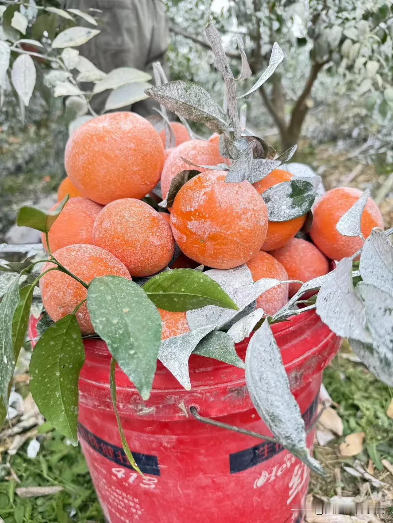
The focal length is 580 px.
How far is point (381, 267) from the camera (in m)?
0.384
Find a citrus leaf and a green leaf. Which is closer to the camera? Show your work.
Citrus leaf: at (275, 395), depth: about 35.5 cm
Green leaf: at (58, 375), depth: about 42.8 cm
Depths: 35.5 < 42.8
Closer: citrus leaf
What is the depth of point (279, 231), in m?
0.538
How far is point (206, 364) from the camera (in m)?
0.454
